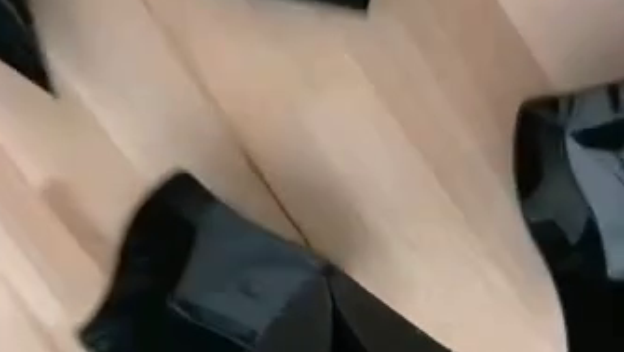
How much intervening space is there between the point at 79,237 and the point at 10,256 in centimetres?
3.8

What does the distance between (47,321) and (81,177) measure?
0.074 meters

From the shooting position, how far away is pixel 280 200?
21.5 cm

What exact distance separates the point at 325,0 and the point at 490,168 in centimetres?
7.4

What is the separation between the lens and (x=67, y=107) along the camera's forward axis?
0.222m

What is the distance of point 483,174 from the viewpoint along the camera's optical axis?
196 mm

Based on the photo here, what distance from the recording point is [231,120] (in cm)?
20.9

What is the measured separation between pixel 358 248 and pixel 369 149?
0.119ft

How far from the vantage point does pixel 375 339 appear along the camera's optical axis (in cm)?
7.9

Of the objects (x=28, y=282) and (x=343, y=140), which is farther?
(x=28, y=282)

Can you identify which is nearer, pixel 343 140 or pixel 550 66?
pixel 550 66

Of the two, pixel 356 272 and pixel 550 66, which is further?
pixel 356 272

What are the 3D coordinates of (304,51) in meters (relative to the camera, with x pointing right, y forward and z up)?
(-0.003, 0.196, 0.040)

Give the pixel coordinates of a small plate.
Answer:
(189, 308)

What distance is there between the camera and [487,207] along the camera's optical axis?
0.199m

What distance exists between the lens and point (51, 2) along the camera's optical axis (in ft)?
0.690

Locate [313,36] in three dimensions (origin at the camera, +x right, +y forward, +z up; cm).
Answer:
(0.0, 19.4, 4.4)

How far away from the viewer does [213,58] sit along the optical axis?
0.669 ft
